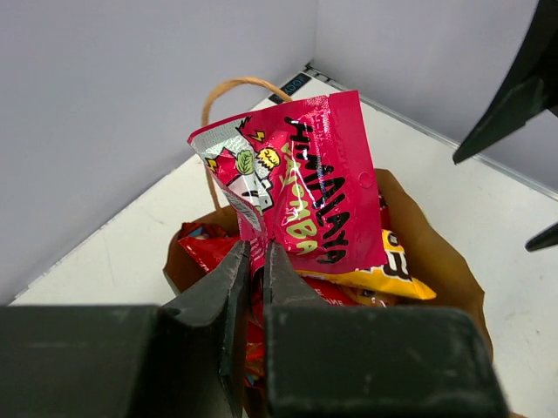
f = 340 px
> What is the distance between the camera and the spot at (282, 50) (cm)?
68.0 centimeters.
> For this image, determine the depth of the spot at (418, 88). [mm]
651 millimeters.
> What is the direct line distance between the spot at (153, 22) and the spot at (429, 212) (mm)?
492 millimeters.
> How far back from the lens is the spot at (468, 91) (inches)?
23.3 inches.
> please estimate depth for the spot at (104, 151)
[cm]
49.8 centimeters.
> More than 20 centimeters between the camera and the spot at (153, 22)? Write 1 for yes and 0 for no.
1
